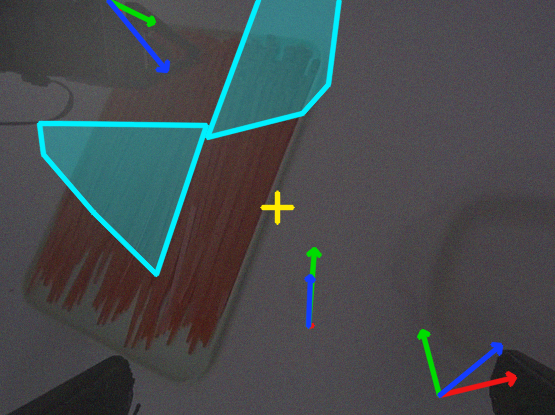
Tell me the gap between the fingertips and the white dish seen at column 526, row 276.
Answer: The separation between the fingertips and the white dish seen at column 526, row 276 measures 270 mm.
